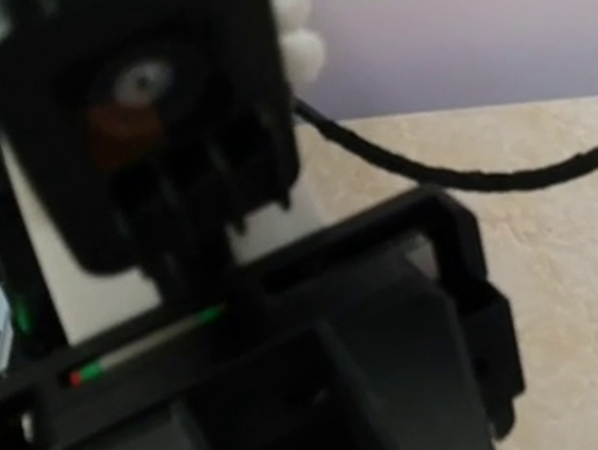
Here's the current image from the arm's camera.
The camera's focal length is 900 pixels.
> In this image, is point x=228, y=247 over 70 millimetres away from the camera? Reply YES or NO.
YES.
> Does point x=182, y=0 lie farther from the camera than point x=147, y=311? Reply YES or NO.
NO.
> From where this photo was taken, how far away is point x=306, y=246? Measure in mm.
Approximately 163 millimetres.
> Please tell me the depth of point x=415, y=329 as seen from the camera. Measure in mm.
Approximately 139 millimetres.
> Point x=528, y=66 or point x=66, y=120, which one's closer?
Point x=66, y=120.
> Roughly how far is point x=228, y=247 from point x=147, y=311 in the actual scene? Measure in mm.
Approximately 18 millimetres.
